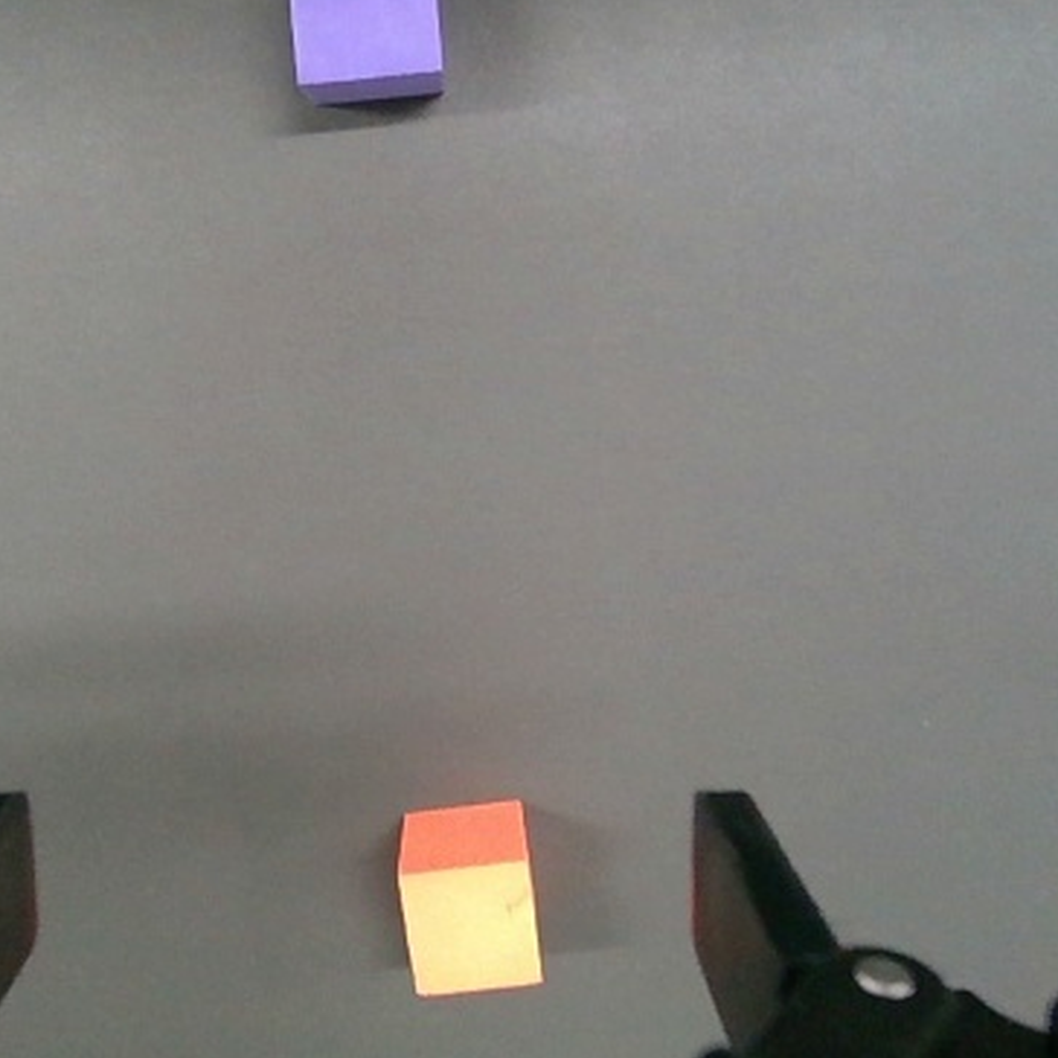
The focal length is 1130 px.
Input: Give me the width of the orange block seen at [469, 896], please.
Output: 6.2 cm
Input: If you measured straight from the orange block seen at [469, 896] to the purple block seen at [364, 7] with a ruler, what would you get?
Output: 39.4 cm
